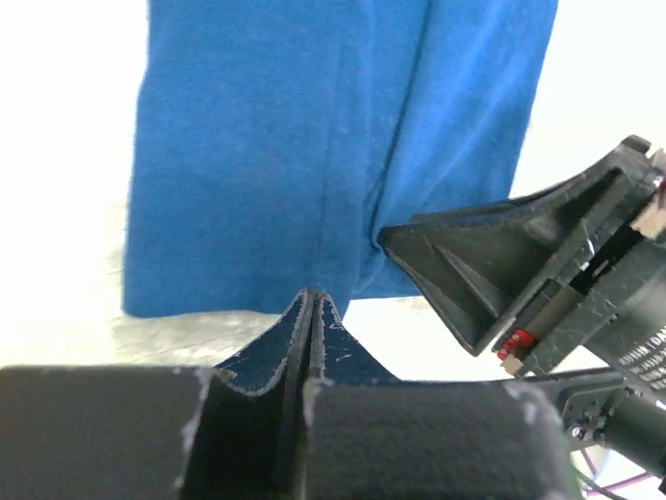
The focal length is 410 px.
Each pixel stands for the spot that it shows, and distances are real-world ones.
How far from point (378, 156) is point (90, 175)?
13.6 centimetres

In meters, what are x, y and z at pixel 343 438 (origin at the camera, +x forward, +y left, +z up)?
(0.030, -0.001, -0.014)

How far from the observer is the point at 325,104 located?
194 mm

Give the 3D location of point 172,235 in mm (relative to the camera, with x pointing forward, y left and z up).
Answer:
(176, 69, 7)

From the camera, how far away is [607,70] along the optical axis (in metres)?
0.299

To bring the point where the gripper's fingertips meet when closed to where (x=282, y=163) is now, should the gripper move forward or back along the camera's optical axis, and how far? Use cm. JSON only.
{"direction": "forward", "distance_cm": 4.3}

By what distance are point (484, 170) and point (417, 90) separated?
7.8 centimetres

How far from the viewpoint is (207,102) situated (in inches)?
6.80

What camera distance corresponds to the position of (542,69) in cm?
26.7

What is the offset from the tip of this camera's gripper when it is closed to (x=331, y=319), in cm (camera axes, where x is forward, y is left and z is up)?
(-3.5, -0.6, -0.1)

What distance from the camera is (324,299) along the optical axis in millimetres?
136

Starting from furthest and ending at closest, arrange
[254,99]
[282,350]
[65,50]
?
[254,99]
[65,50]
[282,350]

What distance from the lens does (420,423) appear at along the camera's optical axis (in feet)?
0.101

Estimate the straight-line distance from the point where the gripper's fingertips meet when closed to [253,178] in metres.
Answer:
0.071

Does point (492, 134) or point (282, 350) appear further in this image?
point (492, 134)

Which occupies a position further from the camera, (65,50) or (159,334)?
(159,334)

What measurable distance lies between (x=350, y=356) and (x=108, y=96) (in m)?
0.145

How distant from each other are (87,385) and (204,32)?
0.560ft

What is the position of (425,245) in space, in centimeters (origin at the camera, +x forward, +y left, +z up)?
(20.1, -4.6, 0.4)

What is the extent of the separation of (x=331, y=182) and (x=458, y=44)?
0.107m

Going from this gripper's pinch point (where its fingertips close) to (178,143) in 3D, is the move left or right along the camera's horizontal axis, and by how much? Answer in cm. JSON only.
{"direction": "left", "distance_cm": 5.8}

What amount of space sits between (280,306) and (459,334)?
89mm

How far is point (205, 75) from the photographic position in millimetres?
170

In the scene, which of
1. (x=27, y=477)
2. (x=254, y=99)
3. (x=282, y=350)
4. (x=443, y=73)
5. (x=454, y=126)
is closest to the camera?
(x=27, y=477)

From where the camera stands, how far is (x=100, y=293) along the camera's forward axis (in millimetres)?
177

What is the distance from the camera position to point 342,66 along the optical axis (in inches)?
7.61

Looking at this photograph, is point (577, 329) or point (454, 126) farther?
point (454, 126)
